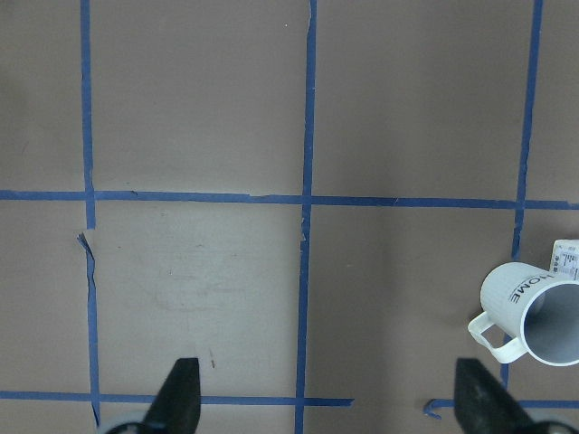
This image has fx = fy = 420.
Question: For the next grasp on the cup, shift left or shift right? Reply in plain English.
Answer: Right, as far as I can tell.

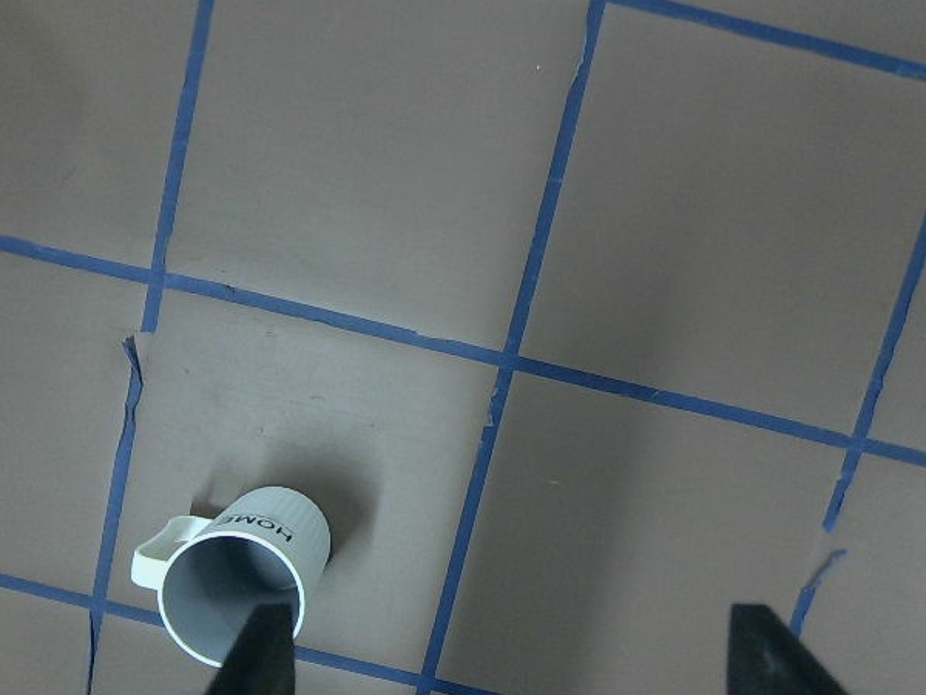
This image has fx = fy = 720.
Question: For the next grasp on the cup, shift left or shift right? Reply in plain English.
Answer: Left, as far as I can tell.

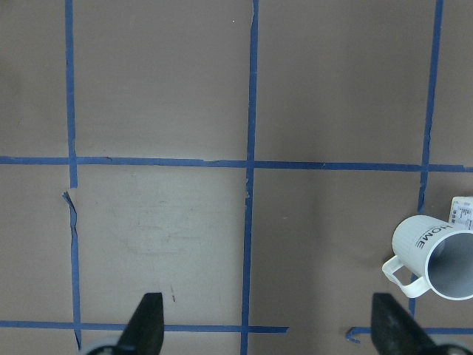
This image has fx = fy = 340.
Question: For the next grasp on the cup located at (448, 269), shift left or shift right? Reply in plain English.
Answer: Right, as far as I can tell.

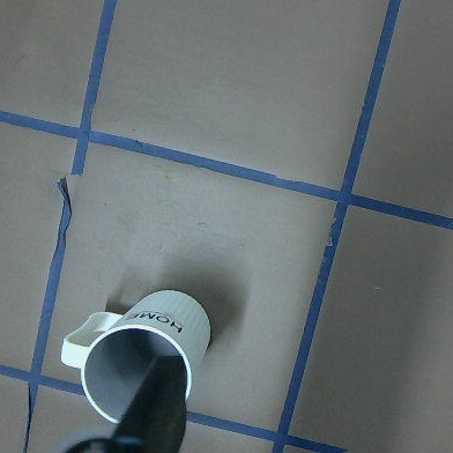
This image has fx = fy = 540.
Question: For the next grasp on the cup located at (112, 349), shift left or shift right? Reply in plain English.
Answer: Left, as far as I can tell.

